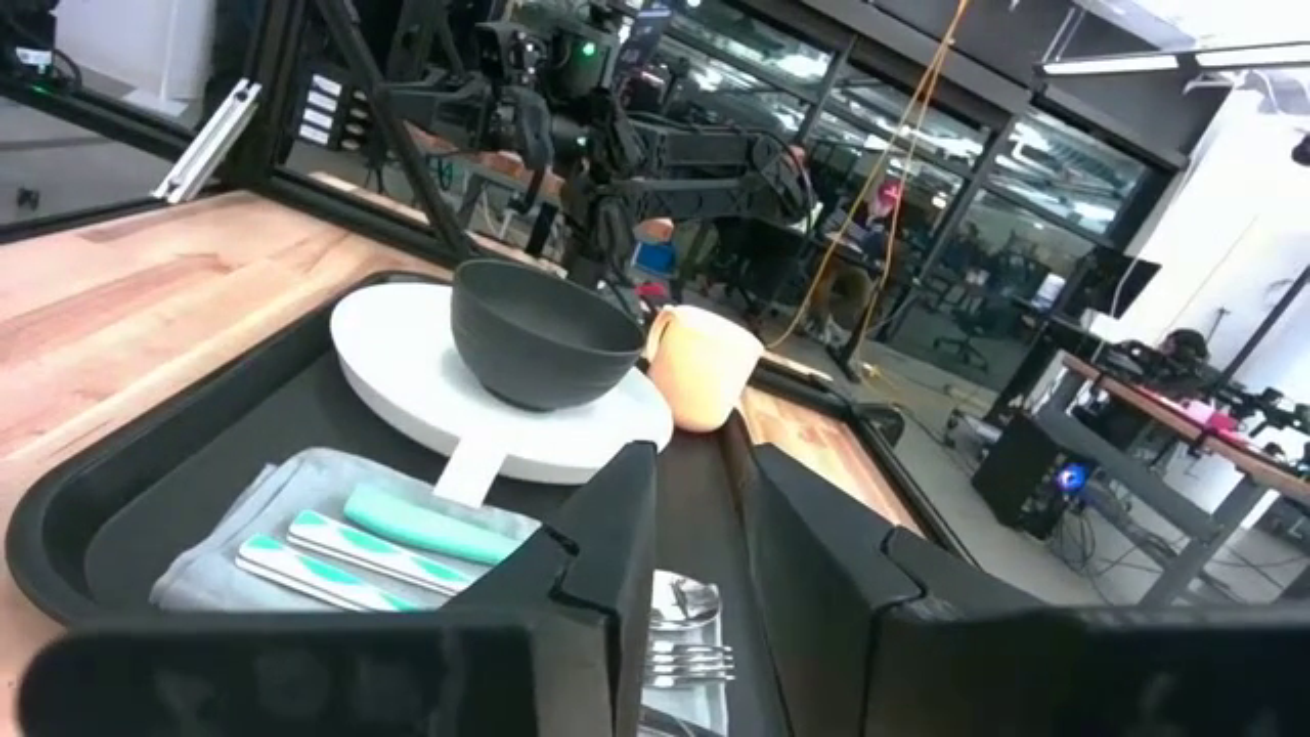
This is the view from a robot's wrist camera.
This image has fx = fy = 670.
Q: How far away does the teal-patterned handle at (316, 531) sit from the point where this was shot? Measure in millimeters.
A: ~296 millimeters.
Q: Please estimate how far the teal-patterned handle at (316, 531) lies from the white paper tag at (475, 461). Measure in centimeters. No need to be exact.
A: ~9 centimeters.
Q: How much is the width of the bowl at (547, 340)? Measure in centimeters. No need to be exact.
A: ~13 centimeters.
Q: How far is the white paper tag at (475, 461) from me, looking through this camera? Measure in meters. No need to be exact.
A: ~0.37 meters.
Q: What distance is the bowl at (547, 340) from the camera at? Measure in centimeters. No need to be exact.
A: ~43 centimeters.
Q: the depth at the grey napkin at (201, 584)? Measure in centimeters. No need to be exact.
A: ~25 centimeters.
